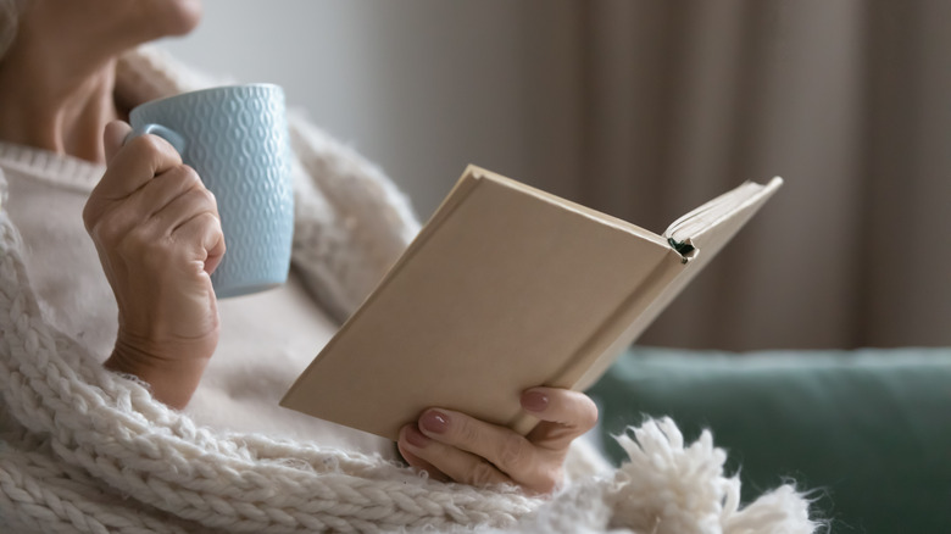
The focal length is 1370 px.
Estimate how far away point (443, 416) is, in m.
0.73
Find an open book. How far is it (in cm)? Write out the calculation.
Location: (507, 305)
Edge pixels: (281, 404), (782, 181)
Apparent size = sqrt((782 - 281)^2 + (404 - 181)^2) = 548 px
Physical size: about 27.2 cm
Distance from the camera = focal length * physical size / apparent size = 1370 * 27.2 / 548 = 68.0 cm
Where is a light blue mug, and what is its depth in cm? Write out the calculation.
Location: (237, 174)
Edge pixels: (205, 89), (273, 287)
Apparent size = sqrt((273 - 205)^2 + (287 - 89)^2) = 209 px
Physical size: about 11.8 cm
Distance from the camera = focal length * physical size / apparent size = 1370 * 11.8 / 209 = 77.3 cm
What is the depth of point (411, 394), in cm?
71.6
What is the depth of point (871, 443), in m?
0.98
